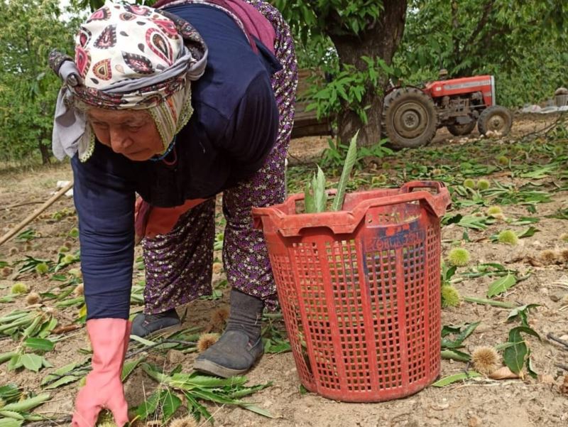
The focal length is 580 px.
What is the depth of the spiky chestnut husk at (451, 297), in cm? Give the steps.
Edges: (449, 284), (449, 307)
True size ≈ 7.5 cm
Apparent size = 307 − 284 = 23 px
Depth = focal length × true size / apparent size = 580 × 7.5 / 23 = 189.1 cm
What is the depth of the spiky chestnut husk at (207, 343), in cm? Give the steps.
Edges: (197, 351), (219, 334)
True size ≈ 8.6 cm
Apparent size = √((219 − 197)² + (351 − 334)²) = 28 px
Depth = focal length × true size / apparent size = 580 × 8.6 / 28 = 178.1 cm
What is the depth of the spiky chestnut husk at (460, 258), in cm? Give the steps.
Edges: (447, 257), (470, 257)
True size ≈ 9.0 cm
Apparent size = 470 − 447 = 23 px
Depth = focal length × true size / apparent size = 580 × 9.0 / 23 = 227.0 cm
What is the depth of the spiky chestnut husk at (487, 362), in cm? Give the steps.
Edges: (486, 345), (486, 375)
True size ≈ 7.6 cm
Apparent size = 375 − 345 = 30 px
Depth = focal length × true size / apparent size = 580 × 7.6 / 30 = 146.9 cm
